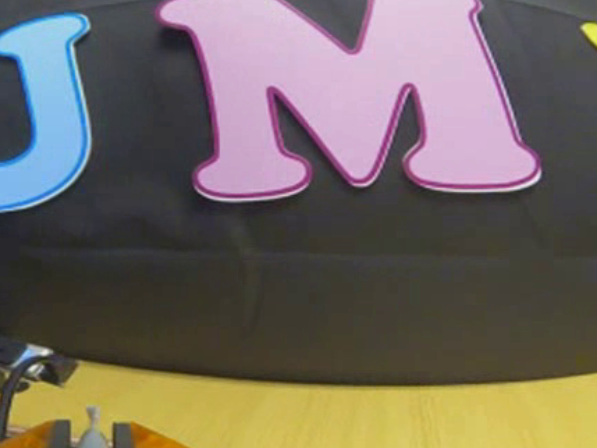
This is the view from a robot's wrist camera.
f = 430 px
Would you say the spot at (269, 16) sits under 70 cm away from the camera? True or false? true
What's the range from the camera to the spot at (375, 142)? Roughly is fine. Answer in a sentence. The estimated depth of the spot at (375, 142) from the camera is 43 cm.
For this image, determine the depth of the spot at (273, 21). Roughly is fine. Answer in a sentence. In camera coordinates, the spot at (273, 21) has a depth of 39 cm.
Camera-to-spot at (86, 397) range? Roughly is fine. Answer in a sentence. Along the camera's viewing axis, the spot at (86, 397) is 48 cm out.
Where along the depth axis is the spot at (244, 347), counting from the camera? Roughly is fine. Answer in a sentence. The photo places the spot at (244, 347) at a depth of 53 cm.
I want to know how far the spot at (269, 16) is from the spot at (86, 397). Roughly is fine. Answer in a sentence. In the real scene, the spot at (269, 16) and the spot at (86, 397) are separated by 60 cm, point to point.
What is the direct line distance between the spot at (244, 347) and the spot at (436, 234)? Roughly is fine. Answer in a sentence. A string stretched from the spot at (244, 347) to the spot at (436, 234) would measure 30 cm.
